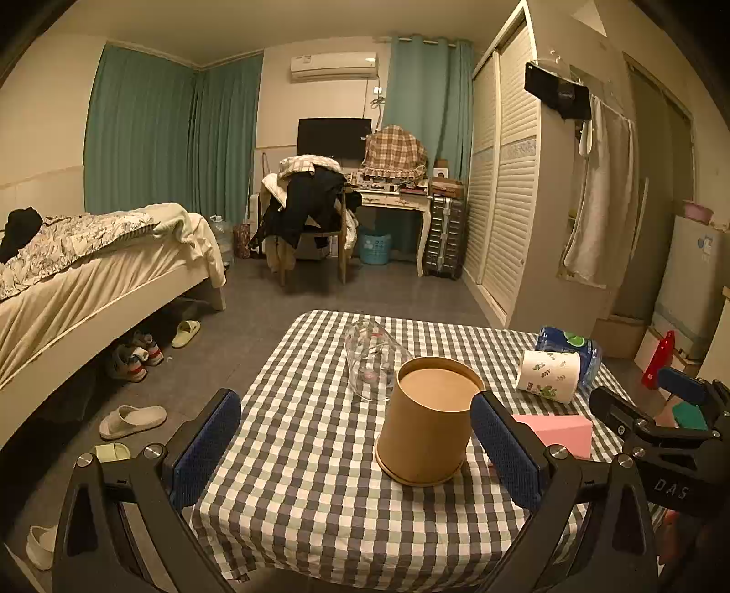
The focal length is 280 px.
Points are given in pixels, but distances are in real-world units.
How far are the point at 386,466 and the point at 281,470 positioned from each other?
0.093 metres

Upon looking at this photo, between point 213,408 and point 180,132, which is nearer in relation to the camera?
point 213,408

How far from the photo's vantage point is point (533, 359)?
30.9cm

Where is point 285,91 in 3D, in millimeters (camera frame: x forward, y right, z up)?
(2297, -754, 2424)

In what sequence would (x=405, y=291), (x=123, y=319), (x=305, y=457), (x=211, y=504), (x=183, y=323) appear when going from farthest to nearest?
(x=405, y=291) → (x=183, y=323) → (x=123, y=319) → (x=305, y=457) → (x=211, y=504)

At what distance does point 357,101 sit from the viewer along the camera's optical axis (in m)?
2.251

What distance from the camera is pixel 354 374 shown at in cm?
35.3

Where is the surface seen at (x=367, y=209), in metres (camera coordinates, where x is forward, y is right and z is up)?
(2.671, 0.126, 1.027)

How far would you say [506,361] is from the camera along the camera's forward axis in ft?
1.298

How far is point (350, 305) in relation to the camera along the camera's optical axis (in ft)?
5.990

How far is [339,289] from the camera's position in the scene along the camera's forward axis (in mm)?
2071

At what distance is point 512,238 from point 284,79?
2.843m

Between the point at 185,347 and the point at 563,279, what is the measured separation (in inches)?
77.39

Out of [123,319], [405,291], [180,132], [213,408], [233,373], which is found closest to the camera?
[213,408]

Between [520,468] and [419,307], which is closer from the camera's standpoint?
[520,468]

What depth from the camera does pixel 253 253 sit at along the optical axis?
2.662 metres

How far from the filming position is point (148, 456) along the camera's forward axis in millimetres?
56

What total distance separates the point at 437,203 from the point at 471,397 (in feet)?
7.553

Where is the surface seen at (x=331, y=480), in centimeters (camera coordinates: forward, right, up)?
(21.2, -2.0, -14.5)

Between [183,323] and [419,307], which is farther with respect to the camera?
[419,307]

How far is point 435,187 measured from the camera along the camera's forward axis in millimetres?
2202

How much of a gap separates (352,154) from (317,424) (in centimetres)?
275.7

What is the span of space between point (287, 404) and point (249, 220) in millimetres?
2911
